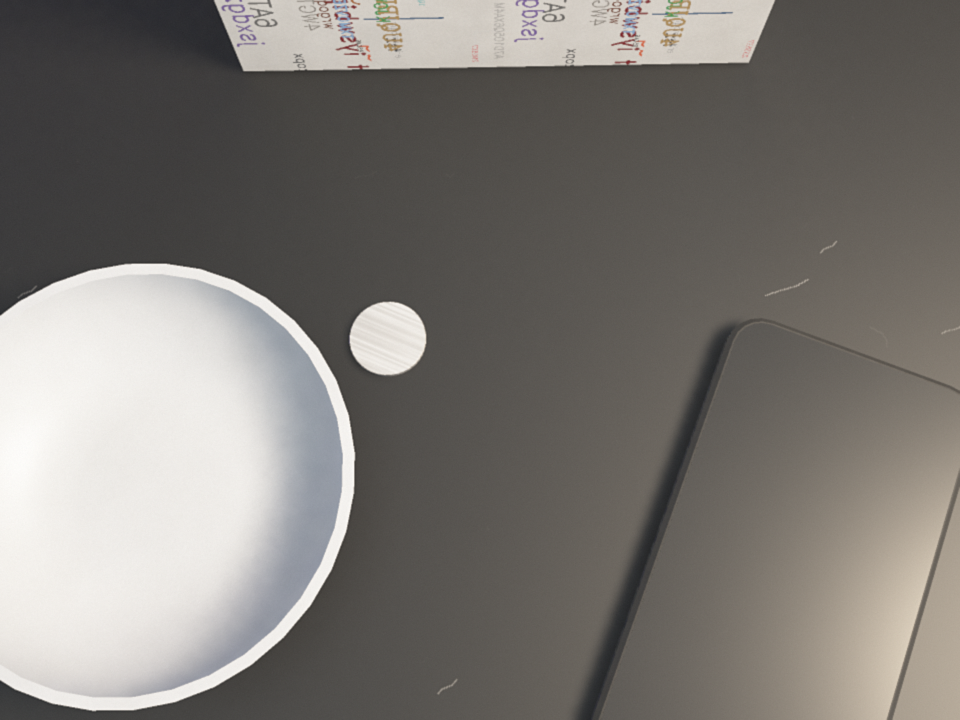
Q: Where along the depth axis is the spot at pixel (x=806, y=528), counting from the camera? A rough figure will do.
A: 12 inches
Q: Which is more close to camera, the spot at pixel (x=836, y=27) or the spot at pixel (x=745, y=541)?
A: the spot at pixel (x=745, y=541)
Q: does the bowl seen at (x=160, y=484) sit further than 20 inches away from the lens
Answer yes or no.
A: no
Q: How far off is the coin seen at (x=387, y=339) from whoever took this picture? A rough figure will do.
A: 13 inches
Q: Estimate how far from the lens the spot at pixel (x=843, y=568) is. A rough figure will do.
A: 12 inches
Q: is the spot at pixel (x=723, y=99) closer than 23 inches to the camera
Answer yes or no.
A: yes
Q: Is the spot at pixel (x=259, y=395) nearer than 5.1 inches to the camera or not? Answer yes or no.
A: no
